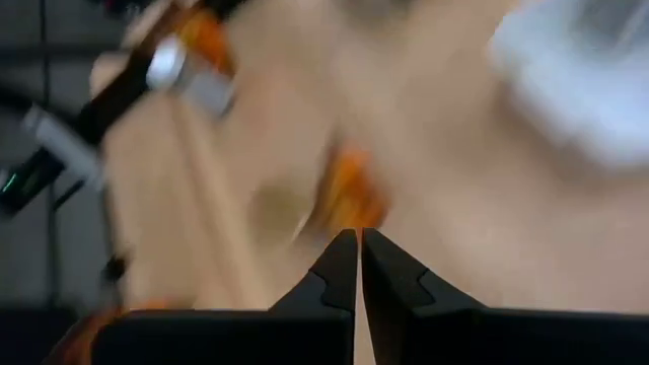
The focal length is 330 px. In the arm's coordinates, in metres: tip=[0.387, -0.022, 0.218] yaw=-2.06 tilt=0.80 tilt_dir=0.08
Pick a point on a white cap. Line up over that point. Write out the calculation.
White cap: at (169, 55)
Where the gripper would land: (457, 267)
Error right in the image ≈ -0.276 m
Error up in the image ≈ 0.242 m
Image right, in the arm's axes = (cos(yaw), sin(yaw)) = (cos(-2.06), sin(-2.06)) = (-0.470, -0.883)
Image up, in the arm's axes = (-sin(yaw), cos(yaw)) = (0.883, -0.470)
Move = error right × image right + error up × image up = -0.276 × (-0.470, -0.883) + 0.242 × (0.883, -0.470) = (0.343, 0.130) m
New position = tip + move = (0.387, -0.022) + (0.343, 0.130) = (0.730, 0.108) m
Distance to move = √(0.343² + 0.130²) = 0.367 m
Lined up before the move (within 0.02 m)? 0.367 ≥ 0.02, so no
